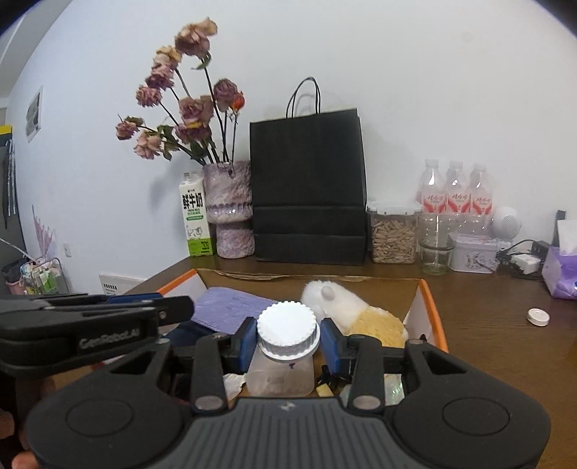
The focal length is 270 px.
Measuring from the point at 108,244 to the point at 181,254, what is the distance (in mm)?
477

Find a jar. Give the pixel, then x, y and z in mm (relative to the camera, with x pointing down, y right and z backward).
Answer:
(285, 355), at (45, -2, -123)

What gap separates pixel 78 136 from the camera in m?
0.890

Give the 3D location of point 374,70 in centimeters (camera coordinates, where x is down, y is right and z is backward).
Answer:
(-45.3, 20.2, -50.0)

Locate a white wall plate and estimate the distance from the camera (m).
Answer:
(119, 284), 1.068 m

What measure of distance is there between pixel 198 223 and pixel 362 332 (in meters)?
0.586

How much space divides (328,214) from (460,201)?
30.8 cm

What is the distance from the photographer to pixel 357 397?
0.192ft

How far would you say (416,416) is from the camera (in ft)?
0.153

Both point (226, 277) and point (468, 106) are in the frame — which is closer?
point (226, 277)

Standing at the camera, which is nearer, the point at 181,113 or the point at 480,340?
the point at 480,340

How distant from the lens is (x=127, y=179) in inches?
33.71

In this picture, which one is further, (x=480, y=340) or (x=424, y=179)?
(x=424, y=179)

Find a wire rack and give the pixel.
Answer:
[39,278]

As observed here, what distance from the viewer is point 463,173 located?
506mm

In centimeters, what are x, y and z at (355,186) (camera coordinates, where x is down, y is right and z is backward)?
(-14.8, 13.2, -51.2)

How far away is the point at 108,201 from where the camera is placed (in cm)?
93.0

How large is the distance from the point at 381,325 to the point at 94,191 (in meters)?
1.260

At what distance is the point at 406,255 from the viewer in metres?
0.532

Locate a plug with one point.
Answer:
[523,259]

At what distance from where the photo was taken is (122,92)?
738 millimetres

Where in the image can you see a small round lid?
(538, 317)
